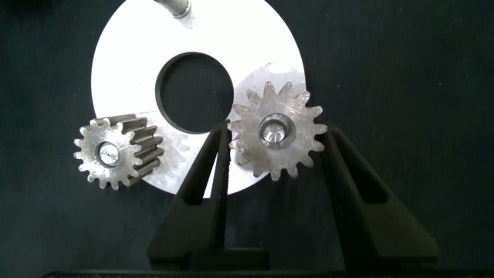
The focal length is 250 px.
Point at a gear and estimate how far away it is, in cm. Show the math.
Location: (276, 130)
Edge pixels: (229, 129), (322, 133)
Apparent size = √((322 - 229)² + (133 - 129)²) = 93 px
Actual size ≈ 3.9 cm
Depth = focal length · actual size / apparent size = 250 · 3.9 / 93 = 10.5 cm
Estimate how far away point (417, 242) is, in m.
0.065
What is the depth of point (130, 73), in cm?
15.6
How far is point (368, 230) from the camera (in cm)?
6.9
